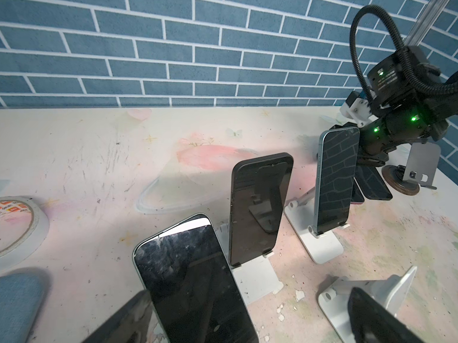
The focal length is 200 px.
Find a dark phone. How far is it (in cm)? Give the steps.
Pixel: (337, 140)
Endpoints: (329, 230), (340, 127)
Size in pixels = sqrt((340 - 329)**2 + (230 - 127)**2) = 104 px
Real size ~ 14.8 cm
Depth = focal length * real size / size in pixels = 200 * 14.8 / 104 = 28.5 cm
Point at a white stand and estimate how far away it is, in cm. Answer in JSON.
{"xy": [389, 292], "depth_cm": 20.4}
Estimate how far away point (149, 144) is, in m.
0.426
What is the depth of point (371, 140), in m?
0.350
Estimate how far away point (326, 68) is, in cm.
64.3
